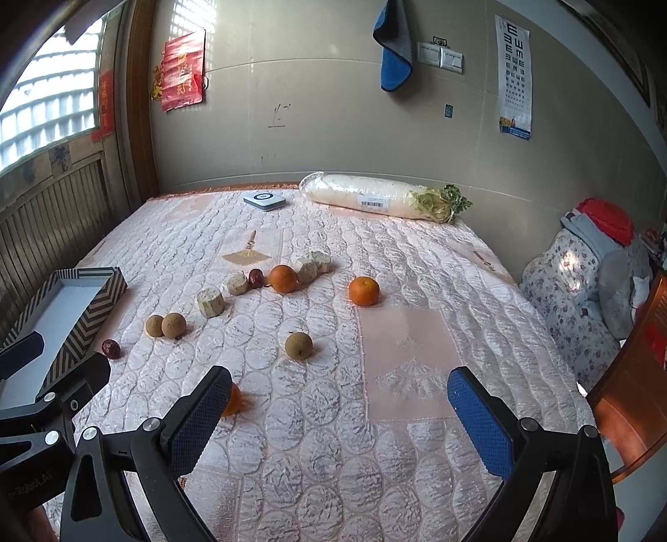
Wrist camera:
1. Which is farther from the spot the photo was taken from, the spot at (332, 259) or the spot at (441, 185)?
That's the spot at (441, 185).
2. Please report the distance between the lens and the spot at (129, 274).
Estimated at 30.9 cm.
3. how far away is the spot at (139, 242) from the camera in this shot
Somewhere near 38.5 cm.
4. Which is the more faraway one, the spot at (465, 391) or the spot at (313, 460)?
The spot at (313, 460) sits farther back.
